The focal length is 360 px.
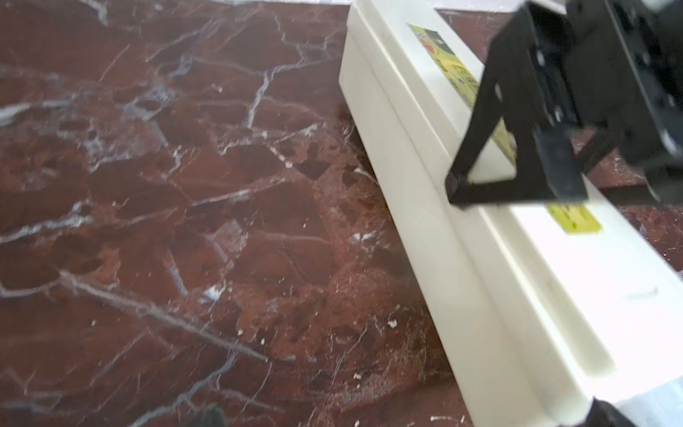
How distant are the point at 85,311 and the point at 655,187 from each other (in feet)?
1.021

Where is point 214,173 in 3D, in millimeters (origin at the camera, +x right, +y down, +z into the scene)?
(-101, -30, 319)

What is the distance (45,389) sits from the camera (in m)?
0.224

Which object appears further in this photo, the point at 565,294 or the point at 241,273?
the point at 241,273

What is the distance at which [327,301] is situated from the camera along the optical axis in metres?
0.264

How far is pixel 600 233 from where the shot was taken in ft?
0.509

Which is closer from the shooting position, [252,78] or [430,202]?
[430,202]

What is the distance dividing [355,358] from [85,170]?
241mm

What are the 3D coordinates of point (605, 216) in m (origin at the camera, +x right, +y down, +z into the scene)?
(0.135, 0.002, 0.164)

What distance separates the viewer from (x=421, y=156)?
22.7 cm

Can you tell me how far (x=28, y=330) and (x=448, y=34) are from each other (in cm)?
34.0

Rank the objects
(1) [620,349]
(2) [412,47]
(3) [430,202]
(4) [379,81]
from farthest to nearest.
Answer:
(4) [379,81] > (2) [412,47] > (3) [430,202] > (1) [620,349]

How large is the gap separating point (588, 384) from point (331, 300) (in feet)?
0.576

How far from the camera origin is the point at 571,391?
0.119 m

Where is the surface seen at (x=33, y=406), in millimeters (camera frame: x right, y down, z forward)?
(-159, 95, 220)

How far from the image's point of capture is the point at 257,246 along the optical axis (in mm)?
285

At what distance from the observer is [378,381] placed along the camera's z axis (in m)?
0.235

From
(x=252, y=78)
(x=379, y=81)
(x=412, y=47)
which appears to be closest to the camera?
(x=412, y=47)

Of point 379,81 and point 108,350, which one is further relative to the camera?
point 379,81

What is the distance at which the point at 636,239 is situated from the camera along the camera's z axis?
158 mm

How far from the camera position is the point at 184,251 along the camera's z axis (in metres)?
0.277

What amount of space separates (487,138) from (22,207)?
30.9 cm

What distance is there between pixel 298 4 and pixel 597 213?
1.478 feet
